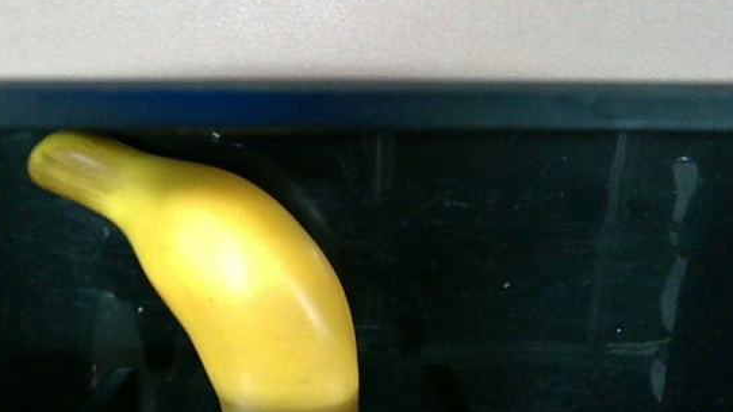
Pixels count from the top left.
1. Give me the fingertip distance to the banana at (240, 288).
about 2.4 in
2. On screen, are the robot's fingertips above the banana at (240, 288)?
no
